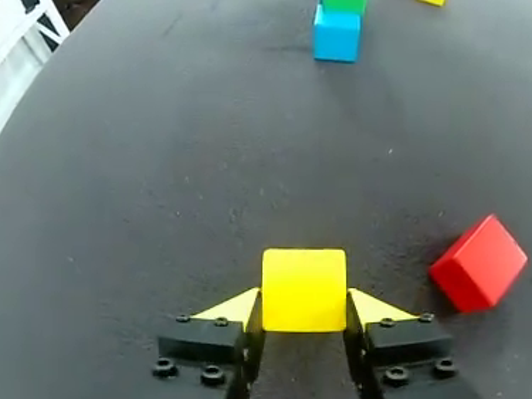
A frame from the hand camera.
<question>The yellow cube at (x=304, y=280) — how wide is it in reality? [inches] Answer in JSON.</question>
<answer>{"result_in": 1.2}</answer>
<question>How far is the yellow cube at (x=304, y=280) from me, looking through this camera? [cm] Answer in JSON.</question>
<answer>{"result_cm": 10.5}</answer>
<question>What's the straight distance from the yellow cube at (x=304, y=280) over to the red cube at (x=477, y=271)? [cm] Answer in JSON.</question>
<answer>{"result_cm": 7.1}</answer>
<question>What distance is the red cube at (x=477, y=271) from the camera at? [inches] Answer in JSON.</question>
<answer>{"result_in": 4.1}</answer>
